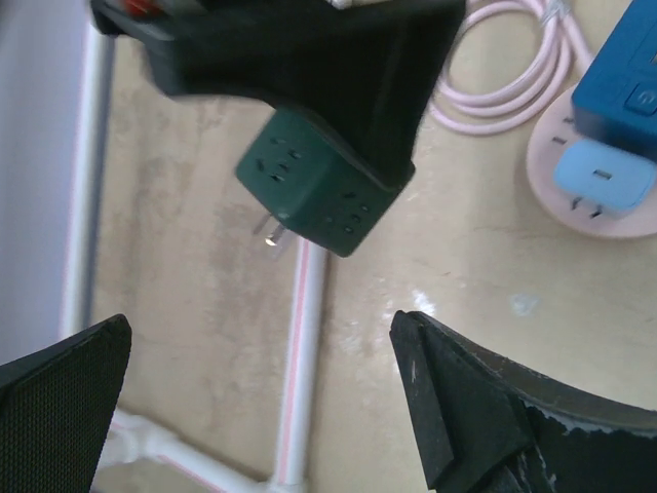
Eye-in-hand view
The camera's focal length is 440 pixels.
<question>If I'm looking through this camera, how far away is the spot at x=513, y=432, in centimeters? Digits only.</question>
<answer>8.0</answer>
<question>Distance of the spot at x=188, y=218 from the lens, in centimeters? Digits only.</question>
<answer>49.0</answer>
<question>What is the distance between the camera and the spot at x=167, y=254, in centimeters? Digits only.</question>
<answer>50.5</answer>
<question>Can you measure the spot at x=109, y=324 to the spot at x=479, y=363, in centimeters? Digits only.</question>
<answer>10.2</answer>
<question>Depth estimate for the spot at x=624, y=458, please. (Unit: centimeters) Digits only.</question>
<answer>5.6</answer>
<question>Depth reading at the spot at x=109, y=324, in centimeters? Digits only.</question>
<answer>12.6</answer>
